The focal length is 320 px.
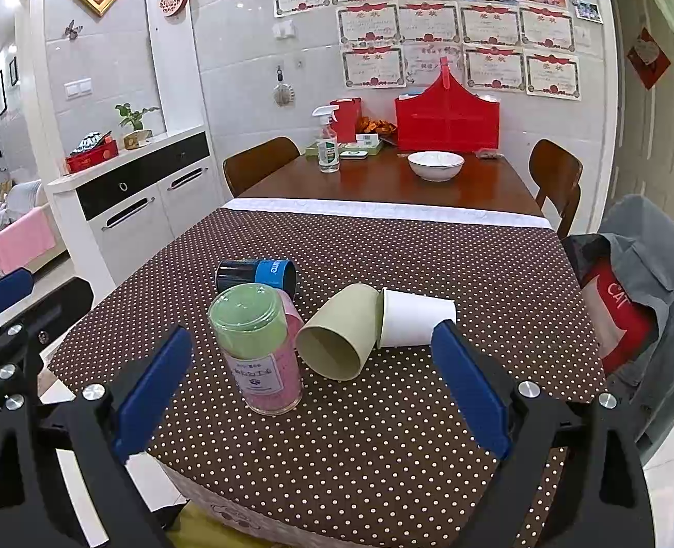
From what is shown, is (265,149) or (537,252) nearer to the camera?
(537,252)

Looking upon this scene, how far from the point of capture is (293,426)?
305 mm

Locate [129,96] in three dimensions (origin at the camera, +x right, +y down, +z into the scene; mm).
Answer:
(-1166, -978, 1314)

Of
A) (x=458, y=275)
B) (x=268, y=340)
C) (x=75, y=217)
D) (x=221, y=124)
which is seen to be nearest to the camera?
(x=268, y=340)

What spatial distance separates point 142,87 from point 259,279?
1.763 metres

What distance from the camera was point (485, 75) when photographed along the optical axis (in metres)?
1.055

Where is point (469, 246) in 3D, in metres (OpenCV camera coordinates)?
(0.246, -0.047, 0.554)

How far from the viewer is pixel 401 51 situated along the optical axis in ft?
3.627

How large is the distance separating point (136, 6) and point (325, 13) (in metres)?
1.226

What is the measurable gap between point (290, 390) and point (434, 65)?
1.354 m

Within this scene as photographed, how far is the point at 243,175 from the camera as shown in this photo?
106.0 centimetres

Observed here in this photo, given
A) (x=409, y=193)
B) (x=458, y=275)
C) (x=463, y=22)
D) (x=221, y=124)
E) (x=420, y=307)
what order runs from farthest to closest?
(x=221, y=124), (x=463, y=22), (x=409, y=193), (x=458, y=275), (x=420, y=307)

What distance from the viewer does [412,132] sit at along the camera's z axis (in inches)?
44.41

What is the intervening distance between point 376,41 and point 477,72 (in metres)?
0.459

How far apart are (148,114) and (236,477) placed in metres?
1.881

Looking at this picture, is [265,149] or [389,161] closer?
[389,161]

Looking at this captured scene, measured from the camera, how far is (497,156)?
1020 millimetres

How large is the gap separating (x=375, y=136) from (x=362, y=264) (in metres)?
0.882

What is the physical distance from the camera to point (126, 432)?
0.209 ft

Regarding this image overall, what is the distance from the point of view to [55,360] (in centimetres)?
35.7

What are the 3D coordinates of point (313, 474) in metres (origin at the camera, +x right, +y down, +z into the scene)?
(-0.018, 0.190, 0.256)

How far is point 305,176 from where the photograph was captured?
3.190 ft

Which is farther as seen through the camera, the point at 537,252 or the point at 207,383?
the point at 537,252
